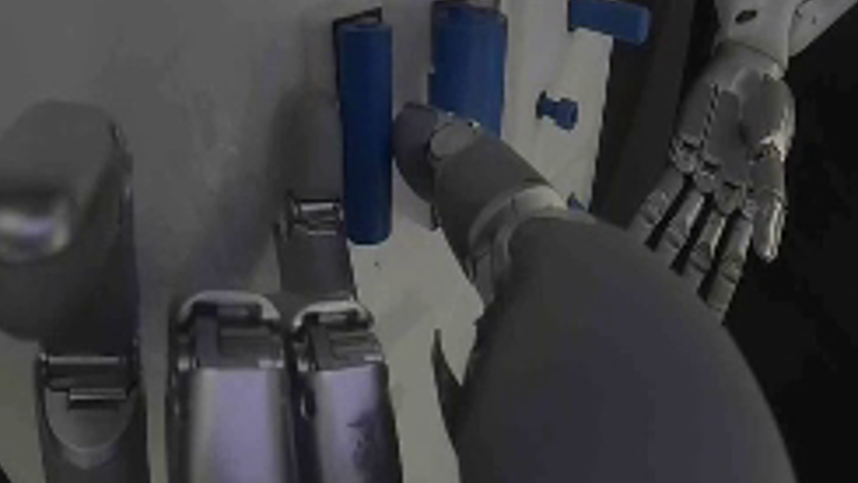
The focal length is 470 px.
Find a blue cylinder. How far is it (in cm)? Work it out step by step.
Pixel: (471, 40)
Opposite edges: (432, 70), (502, 70)
Span in pixels = 502 − 432 = 70 px
Actual span ≈ 2.6 cm
Distance from the camera = focal length × actual span ÷ span in pixels = 470 × 2.6 ÷ 70 = 17.5 cm
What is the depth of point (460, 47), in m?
0.161
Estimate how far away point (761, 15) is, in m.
0.326
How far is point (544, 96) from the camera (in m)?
0.268
